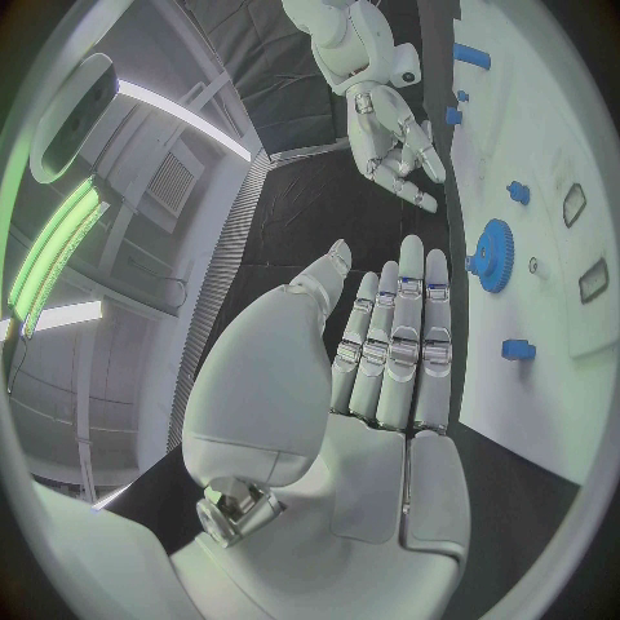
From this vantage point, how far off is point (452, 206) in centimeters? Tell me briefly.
24 centimetres, roughly.
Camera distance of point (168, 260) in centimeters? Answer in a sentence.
It's about 141 centimetres away.
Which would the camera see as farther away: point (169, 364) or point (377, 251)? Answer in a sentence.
Point (169, 364) is further.
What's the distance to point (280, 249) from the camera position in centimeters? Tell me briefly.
Maybe 101 centimetres.
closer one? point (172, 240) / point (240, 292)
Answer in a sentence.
Point (240, 292) is the nearer one.
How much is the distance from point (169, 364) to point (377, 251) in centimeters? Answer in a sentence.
I'd say 183 centimetres.
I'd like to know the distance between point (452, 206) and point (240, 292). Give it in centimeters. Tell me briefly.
Just about 112 centimetres.
